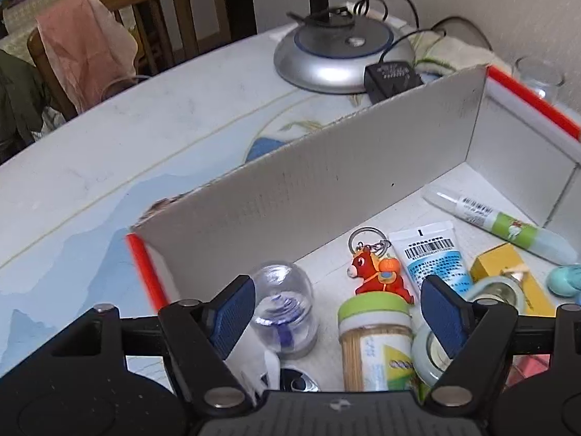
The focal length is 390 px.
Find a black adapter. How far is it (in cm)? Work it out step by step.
Location: (392, 78)
Edges: (364, 87), (414, 67)
Apparent span = √((414 - 364)² + (87 - 67)²) = 54 px
Physical span ≈ 5.8 cm
Distance = focal length · physical span / apparent span = 390 · 5.8 / 54 = 41.9 cm
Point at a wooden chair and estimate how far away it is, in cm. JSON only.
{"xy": [180, 7], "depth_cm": 88.8}
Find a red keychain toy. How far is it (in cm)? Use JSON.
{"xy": [377, 272], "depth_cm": 27.2}
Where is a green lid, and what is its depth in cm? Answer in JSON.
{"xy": [373, 304], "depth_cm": 22.1}
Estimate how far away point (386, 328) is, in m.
0.210
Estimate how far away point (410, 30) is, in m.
0.546
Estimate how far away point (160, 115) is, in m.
0.420
